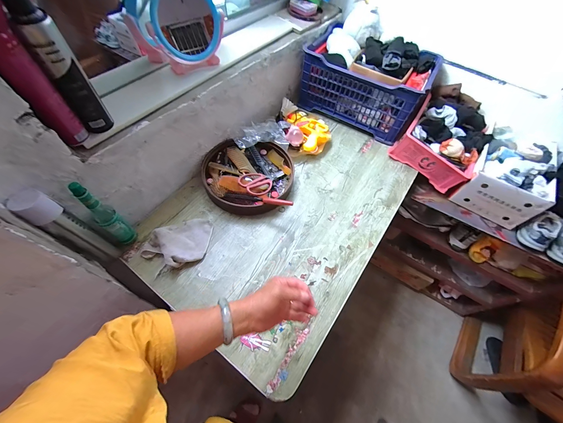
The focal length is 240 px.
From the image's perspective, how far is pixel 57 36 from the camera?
0.360m

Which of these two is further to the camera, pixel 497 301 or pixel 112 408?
pixel 497 301

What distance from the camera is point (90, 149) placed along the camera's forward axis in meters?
0.497

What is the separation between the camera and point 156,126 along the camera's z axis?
0.585 m

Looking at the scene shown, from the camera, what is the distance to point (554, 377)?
2.548ft

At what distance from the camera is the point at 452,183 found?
2.800 ft

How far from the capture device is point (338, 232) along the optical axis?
736 millimetres

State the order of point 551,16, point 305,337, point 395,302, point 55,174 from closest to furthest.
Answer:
1. point 55,174
2. point 305,337
3. point 551,16
4. point 395,302

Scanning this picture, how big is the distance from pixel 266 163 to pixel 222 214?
244 mm

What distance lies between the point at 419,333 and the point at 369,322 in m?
0.254

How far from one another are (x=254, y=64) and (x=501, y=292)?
1.468 meters

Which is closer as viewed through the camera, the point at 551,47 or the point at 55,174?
the point at 55,174

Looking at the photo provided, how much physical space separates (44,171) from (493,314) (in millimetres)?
1934

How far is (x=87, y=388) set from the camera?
0.235 m

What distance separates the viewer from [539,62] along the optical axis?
0.776m

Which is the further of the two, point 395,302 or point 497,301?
point 395,302

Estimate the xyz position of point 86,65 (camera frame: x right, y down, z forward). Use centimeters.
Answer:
(-108.3, -81.3, 133.6)

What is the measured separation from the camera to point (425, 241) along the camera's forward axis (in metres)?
1.205

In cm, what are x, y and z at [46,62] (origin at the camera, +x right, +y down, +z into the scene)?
(-36.0, -22.9, 36.8)

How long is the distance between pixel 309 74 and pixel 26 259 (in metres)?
0.932

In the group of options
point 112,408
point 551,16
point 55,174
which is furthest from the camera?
point 551,16

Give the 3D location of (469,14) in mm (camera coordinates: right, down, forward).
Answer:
(647, -675, 824)

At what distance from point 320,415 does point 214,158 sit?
3.923 ft
